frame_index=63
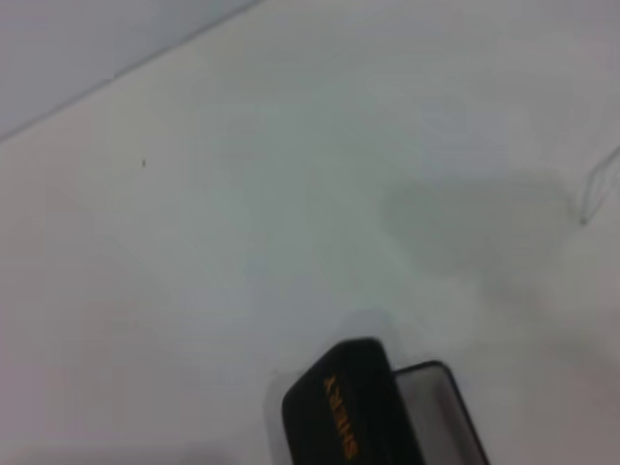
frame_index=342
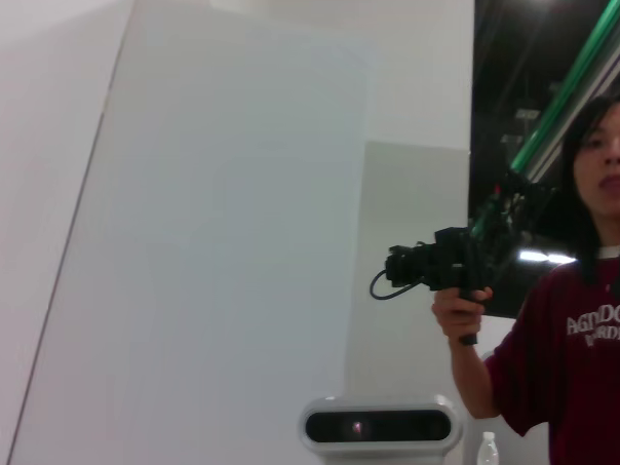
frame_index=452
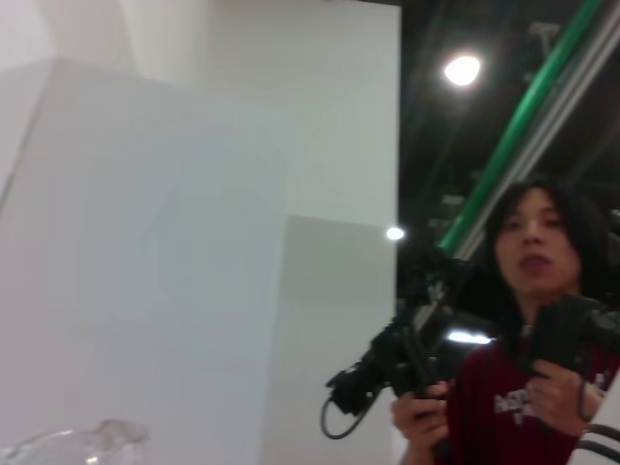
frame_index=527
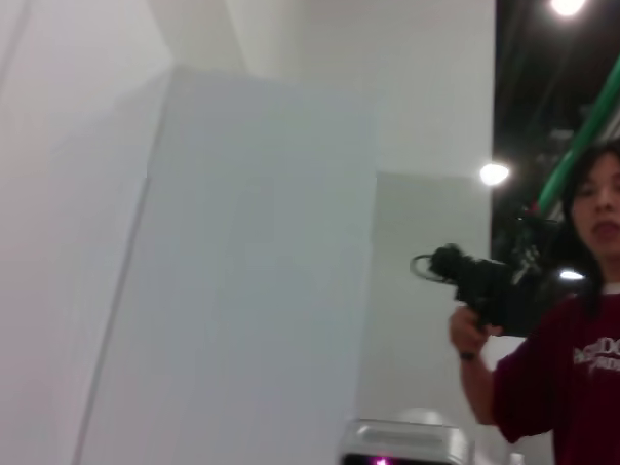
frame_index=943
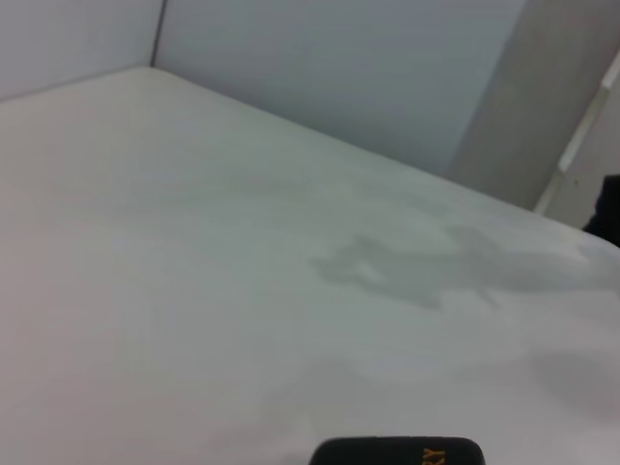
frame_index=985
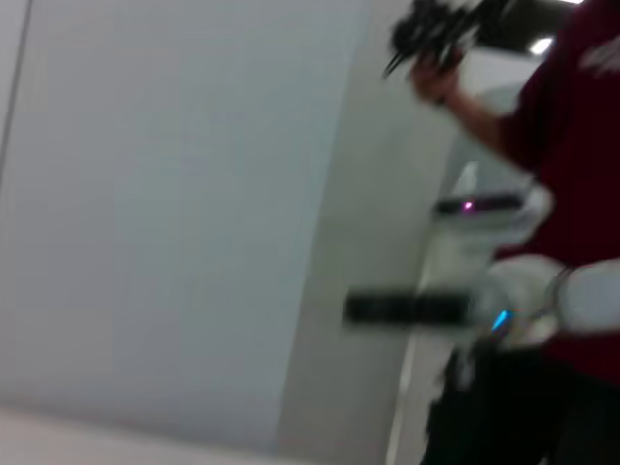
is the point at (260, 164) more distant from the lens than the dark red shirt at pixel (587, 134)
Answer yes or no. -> No
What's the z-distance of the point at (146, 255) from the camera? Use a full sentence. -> The point at (146, 255) appears at a camera distance of 78.4 centimetres.
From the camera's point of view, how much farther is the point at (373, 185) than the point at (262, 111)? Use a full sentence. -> The point at (373, 185) sits deeper in the scene than the point at (262, 111), by 97.8 centimetres.
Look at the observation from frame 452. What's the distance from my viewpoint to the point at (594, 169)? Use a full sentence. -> The z-distance from the camera to the point at (594, 169) is 436.2 centimetres.
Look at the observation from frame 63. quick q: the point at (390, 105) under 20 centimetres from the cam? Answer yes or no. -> No
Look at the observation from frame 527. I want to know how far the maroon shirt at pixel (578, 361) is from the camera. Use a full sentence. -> Seen from the camera, the maroon shirt at pixel (578, 361) lies at a depth of 109.0 centimetres.
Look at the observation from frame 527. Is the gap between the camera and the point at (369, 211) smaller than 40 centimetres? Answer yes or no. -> No
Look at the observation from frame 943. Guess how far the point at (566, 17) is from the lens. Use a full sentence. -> The depth of the point at (566, 17) is 155.8 centimetres.
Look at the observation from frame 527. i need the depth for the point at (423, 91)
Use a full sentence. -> The camera sees the point at (423, 91) at a depth of 222.0 centimetres.
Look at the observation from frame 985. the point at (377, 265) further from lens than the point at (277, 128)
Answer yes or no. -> Yes
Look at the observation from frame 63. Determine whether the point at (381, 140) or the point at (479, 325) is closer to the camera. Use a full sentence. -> Depth-wise, of the point at (381, 140) and the point at (479, 325), the nearer is the point at (479, 325).
